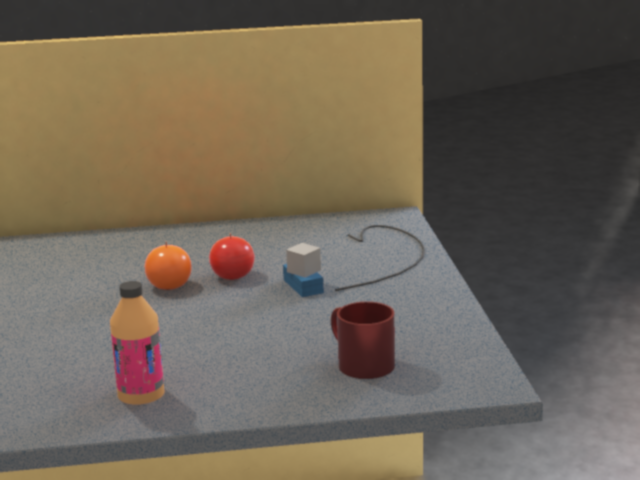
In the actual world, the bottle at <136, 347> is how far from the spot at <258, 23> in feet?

11.9 ft

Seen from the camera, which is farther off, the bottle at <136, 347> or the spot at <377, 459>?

The spot at <377, 459>

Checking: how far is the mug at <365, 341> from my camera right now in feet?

5.3 ft

